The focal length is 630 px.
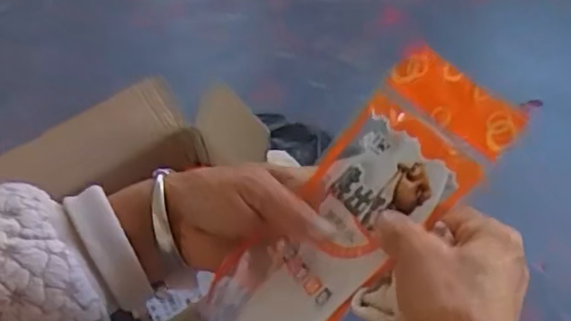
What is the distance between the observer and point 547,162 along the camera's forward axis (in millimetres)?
1150

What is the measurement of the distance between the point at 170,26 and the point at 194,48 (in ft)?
0.286

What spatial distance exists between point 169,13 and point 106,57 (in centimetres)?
17.7

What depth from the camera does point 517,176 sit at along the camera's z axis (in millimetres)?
1161

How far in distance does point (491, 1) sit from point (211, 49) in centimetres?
58.1

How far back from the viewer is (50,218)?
35.2 cm

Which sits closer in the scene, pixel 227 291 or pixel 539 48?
pixel 227 291

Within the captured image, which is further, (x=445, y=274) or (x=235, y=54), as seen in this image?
(x=235, y=54)

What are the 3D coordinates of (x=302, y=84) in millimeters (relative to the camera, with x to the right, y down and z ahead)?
(33, -130, 1112)

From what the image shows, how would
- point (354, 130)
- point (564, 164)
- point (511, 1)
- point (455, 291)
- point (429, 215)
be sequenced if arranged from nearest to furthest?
point (455, 291), point (429, 215), point (354, 130), point (564, 164), point (511, 1)

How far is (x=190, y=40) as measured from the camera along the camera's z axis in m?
1.264

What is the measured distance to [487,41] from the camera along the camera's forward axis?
1340 mm

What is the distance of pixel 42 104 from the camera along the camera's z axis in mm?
1189

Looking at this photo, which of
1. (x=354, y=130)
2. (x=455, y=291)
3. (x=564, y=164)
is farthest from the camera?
(x=564, y=164)

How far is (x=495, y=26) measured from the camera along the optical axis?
1.326 m

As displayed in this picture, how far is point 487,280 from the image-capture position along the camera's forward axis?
26.1cm

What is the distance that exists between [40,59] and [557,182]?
3.354ft

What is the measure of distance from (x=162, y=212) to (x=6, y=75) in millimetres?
1014

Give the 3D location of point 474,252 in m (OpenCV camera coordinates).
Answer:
(0.086, 0.041, 0.274)

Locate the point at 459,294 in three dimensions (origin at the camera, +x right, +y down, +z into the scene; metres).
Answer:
(0.074, 0.057, 0.257)

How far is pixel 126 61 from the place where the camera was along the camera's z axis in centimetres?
135.0

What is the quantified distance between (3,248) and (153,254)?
3.08 inches

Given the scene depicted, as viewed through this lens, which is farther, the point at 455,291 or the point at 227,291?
the point at 227,291
